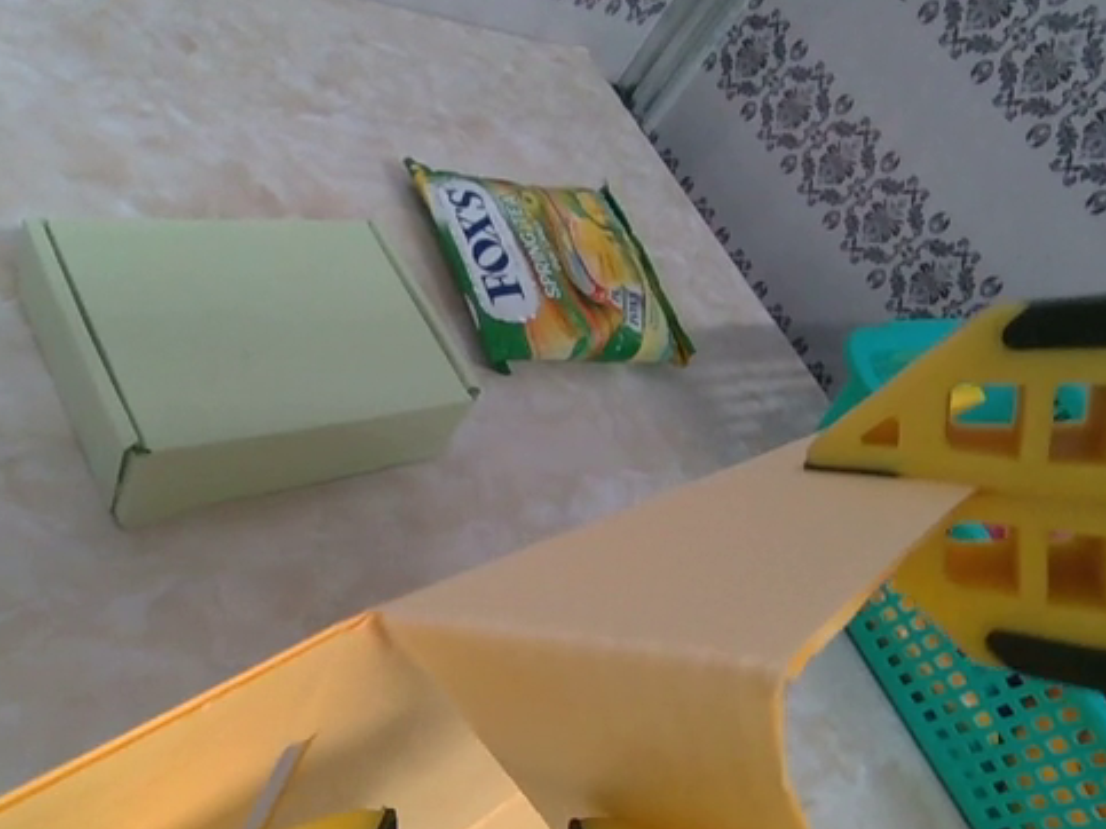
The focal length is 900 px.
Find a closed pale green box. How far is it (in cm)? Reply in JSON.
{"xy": [243, 360], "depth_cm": 32.8}
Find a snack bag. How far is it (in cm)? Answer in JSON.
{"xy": [553, 264], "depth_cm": 48.8}
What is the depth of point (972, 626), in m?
0.129
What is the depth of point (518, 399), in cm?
45.9
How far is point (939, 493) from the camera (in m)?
0.121
